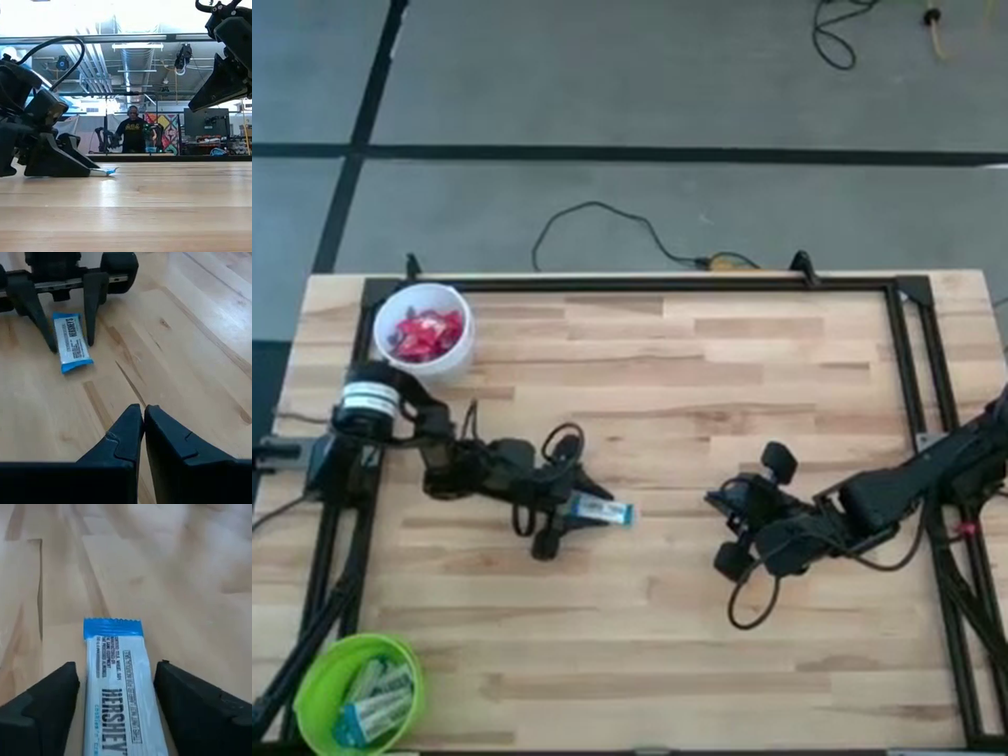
From where this photo was taken, how far away is the candy at pixel (116,693)?

9.3cm.

How much lateral travel brings the tool tip in line with the candy at pixel (116,693)?

0.2cm left.

